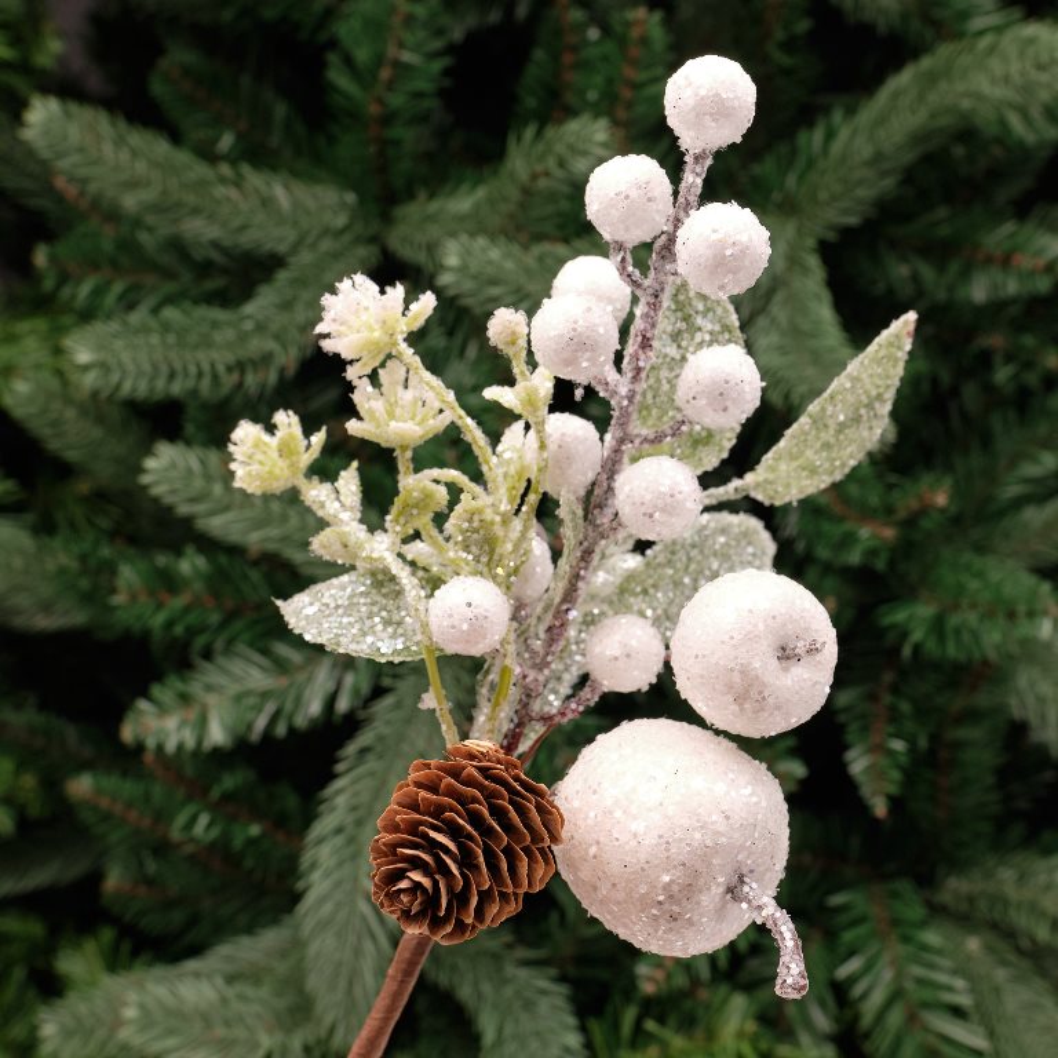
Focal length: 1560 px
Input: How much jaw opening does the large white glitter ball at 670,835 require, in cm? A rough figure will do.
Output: 3 cm
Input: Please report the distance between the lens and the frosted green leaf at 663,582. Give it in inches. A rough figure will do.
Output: 10 in
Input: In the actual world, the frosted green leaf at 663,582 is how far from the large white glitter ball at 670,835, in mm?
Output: 49 mm
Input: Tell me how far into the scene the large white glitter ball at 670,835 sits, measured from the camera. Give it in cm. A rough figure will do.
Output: 21 cm
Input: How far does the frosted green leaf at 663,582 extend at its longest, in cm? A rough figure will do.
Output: 4 cm
